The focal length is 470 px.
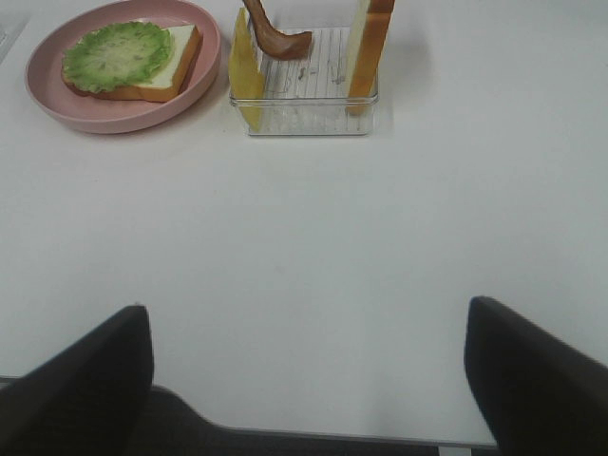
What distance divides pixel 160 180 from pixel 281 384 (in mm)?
216

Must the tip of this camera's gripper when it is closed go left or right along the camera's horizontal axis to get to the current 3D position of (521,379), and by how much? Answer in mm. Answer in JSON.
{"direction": "right", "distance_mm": 43}

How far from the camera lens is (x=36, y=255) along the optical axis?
0.396 metres

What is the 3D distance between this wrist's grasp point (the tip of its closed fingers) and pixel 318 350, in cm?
22.2

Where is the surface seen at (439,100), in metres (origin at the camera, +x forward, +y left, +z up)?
(0.462, -0.131, 0.106)

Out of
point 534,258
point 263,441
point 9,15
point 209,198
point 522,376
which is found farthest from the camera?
point 9,15

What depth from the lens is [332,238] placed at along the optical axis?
38.2 centimetres

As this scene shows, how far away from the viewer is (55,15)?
602mm

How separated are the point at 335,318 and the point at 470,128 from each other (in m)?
0.222

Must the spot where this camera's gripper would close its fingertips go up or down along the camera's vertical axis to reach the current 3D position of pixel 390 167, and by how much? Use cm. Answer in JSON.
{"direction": "up", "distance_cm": 6.9}

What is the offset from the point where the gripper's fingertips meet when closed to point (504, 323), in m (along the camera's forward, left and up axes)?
(-0.019, -0.042, 0.007)

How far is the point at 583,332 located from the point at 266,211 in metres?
0.248

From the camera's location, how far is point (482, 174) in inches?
16.03

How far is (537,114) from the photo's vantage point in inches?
17.38

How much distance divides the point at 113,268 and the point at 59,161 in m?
0.144

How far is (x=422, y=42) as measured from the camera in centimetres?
51.5

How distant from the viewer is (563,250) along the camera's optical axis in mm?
360

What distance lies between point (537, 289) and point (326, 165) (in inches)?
7.67

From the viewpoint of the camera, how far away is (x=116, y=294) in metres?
0.370

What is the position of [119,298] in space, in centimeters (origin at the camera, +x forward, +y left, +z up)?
(36.7, 14.2, -6.8)

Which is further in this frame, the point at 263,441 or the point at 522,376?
the point at 263,441

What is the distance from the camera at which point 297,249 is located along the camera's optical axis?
1.244 ft

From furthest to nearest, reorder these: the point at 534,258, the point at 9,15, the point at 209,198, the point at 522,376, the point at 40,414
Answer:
the point at 9,15
the point at 209,198
the point at 534,258
the point at 522,376
the point at 40,414

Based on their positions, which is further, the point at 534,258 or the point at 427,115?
the point at 427,115

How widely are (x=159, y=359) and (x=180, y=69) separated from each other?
29.3cm

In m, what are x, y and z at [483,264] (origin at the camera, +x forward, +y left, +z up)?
(0.359, -0.134, -0.041)
